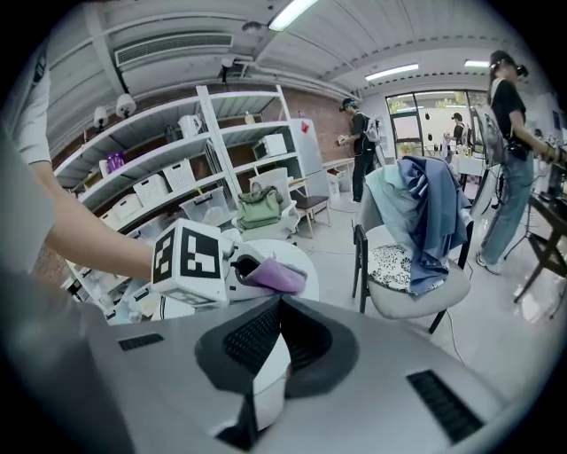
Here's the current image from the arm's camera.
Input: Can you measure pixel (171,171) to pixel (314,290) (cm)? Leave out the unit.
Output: 138.4
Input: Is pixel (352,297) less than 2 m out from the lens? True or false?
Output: true
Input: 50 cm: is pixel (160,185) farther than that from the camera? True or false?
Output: true
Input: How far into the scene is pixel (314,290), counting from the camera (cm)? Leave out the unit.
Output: 24.2
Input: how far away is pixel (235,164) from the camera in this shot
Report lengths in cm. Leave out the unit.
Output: 173.9
